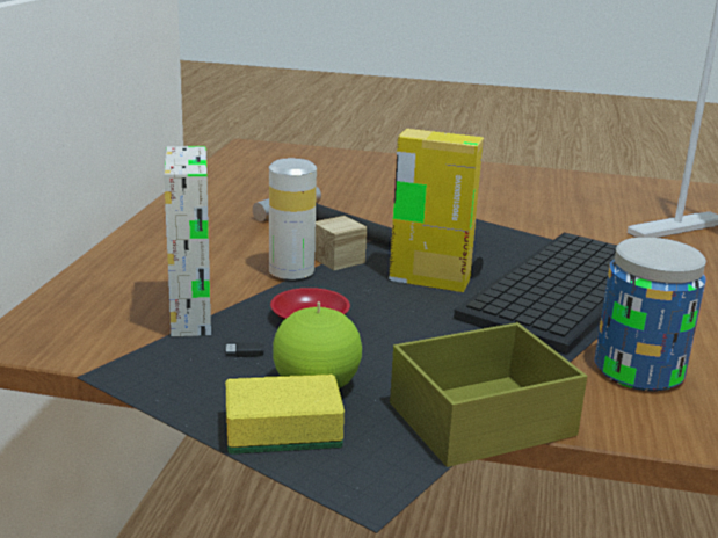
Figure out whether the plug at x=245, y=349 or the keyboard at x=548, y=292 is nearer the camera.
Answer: plug
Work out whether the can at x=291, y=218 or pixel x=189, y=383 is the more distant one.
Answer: can at x=291, y=218
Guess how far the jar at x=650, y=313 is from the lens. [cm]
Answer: 81.2
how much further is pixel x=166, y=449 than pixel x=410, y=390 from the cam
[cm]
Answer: 98.2
